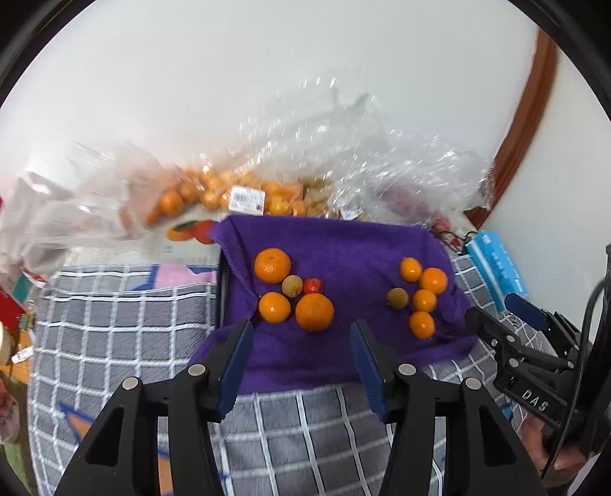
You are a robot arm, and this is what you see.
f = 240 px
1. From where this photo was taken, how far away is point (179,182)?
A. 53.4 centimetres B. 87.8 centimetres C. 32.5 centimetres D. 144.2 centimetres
C. 32.5 centimetres
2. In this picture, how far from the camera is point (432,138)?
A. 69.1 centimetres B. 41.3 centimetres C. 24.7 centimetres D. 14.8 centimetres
C. 24.7 centimetres
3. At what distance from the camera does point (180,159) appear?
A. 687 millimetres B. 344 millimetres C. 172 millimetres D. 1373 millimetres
B. 344 millimetres
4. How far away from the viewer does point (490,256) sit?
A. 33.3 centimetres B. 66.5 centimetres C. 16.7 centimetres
A. 33.3 centimetres
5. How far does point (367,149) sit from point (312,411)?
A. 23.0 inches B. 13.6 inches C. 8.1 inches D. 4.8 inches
B. 13.6 inches
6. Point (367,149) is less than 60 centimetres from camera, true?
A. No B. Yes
B. Yes
